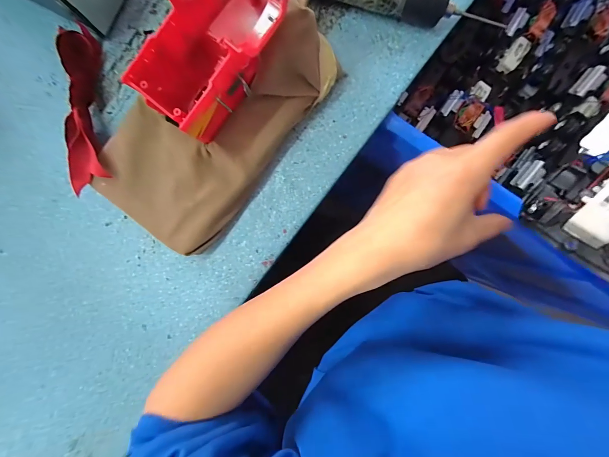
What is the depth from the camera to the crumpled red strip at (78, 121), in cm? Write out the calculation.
Edge pixels: (61, 27), (77, 195)
Physical size across the view ~ 15.9 cm
Size in pixels = sqrt((77 - 61)**2 + (195 - 27)**2) = 169 px
Focal length ~ 290 px
Distance from the camera = focal length * physical size / size in pixels = 290 * 15.9 / 169 = 27.3 cm
